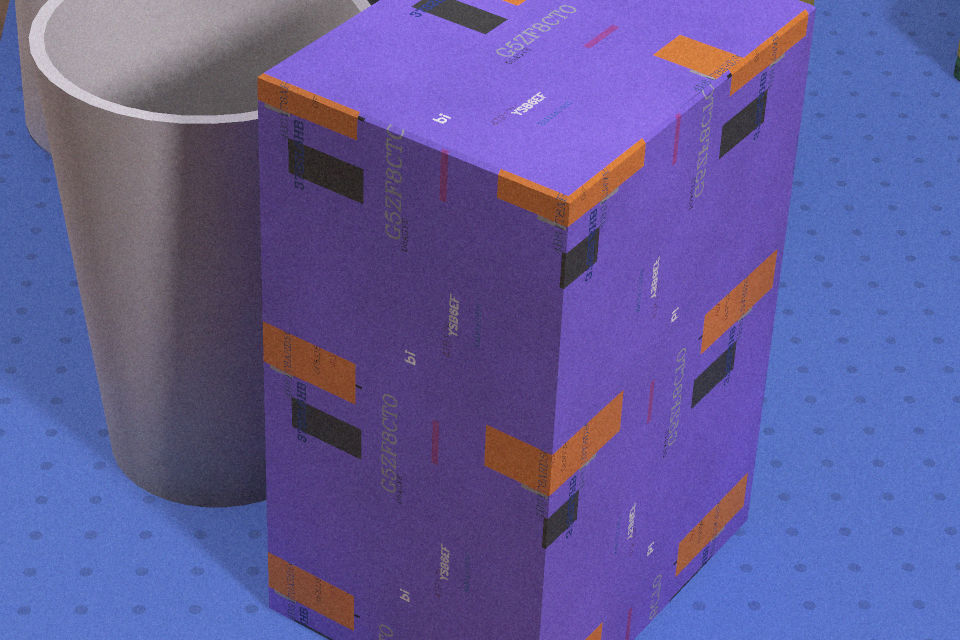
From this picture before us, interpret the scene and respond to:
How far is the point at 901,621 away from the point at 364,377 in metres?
0.137

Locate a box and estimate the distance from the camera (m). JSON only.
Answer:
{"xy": [519, 307], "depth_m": 0.417}

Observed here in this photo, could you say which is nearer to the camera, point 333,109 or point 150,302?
point 333,109

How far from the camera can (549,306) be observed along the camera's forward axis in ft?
1.355

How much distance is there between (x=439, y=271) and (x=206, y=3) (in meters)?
0.125

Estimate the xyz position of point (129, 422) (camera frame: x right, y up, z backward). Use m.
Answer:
(-0.077, -0.023, -0.523)

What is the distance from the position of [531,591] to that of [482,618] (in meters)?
0.017

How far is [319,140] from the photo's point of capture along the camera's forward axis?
0.427 meters

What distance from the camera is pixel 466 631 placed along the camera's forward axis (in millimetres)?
469

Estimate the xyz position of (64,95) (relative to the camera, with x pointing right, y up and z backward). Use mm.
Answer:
(-82, 44, -469)

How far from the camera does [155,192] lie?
47.2cm

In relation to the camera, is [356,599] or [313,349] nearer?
[313,349]

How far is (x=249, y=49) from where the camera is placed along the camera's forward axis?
526 mm

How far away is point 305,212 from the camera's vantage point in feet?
1.438

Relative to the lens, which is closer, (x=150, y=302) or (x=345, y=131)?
(x=345, y=131)

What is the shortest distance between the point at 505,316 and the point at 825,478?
0.152 m

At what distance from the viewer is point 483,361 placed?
1.409 ft

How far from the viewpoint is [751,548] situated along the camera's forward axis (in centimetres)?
52.7
